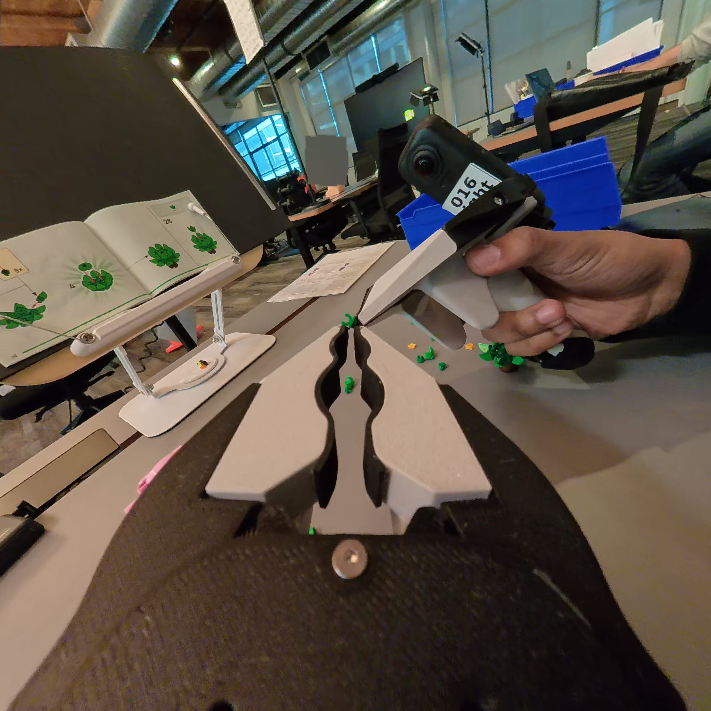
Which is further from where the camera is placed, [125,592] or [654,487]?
[654,487]

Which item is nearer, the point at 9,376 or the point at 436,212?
the point at 9,376

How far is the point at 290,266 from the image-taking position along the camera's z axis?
13.496ft

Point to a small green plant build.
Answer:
[498, 354]

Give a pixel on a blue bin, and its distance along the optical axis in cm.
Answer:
(569,184), 37.5 cm

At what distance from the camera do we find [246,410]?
85mm

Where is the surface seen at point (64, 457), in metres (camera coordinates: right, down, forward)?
(-0.394, 0.138, 0.405)

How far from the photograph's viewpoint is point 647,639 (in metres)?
0.12

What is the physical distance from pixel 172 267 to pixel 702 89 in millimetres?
7090

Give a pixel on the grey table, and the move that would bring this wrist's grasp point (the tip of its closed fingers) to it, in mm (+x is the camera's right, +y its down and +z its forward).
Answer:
(577, 442), offset (149, 73, 48)

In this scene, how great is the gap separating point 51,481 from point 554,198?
2.403 feet

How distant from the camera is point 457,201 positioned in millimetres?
239

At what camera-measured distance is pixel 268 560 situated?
5.0 centimetres

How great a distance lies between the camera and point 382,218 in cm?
224.5

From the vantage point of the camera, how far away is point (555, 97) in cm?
119.6

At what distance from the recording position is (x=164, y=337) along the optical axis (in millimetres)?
2191

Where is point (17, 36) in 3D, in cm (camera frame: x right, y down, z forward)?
(-384.4, -362.5, 339.4)

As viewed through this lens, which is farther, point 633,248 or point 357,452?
point 357,452

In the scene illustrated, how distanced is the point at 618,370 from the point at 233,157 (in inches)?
21.84

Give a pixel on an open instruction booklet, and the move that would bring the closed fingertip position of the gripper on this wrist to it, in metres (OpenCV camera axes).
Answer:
(115, 265), offset (-0.266, -0.085, 0.179)
